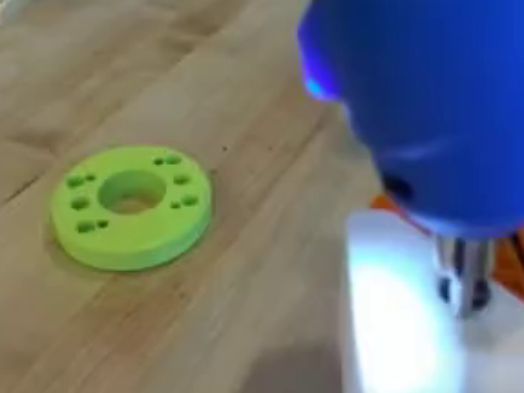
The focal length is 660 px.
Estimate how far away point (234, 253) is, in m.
0.38
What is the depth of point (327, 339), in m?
0.34
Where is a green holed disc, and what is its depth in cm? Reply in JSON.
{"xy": [134, 194], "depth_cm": 40.9}
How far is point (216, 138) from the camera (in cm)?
46.6
